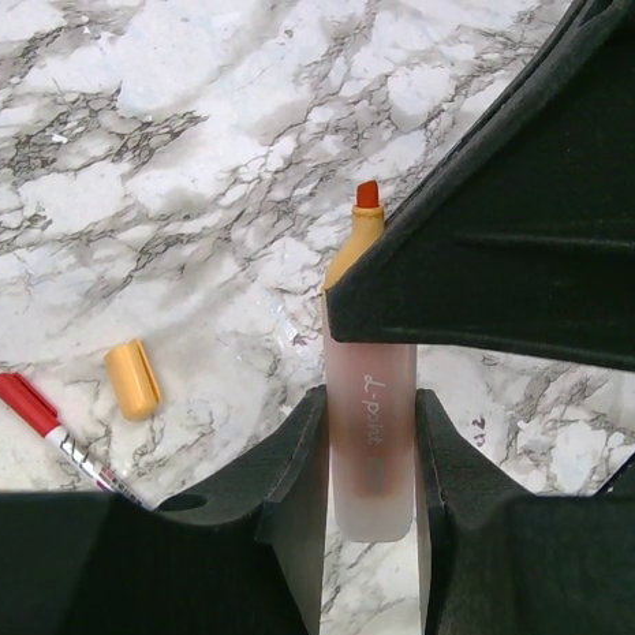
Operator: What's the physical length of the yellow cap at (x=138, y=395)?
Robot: It's about 42 mm long.
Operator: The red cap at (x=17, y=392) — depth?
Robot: Roughly 282 mm.
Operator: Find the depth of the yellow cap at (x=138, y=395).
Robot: Somewhere near 292 mm.
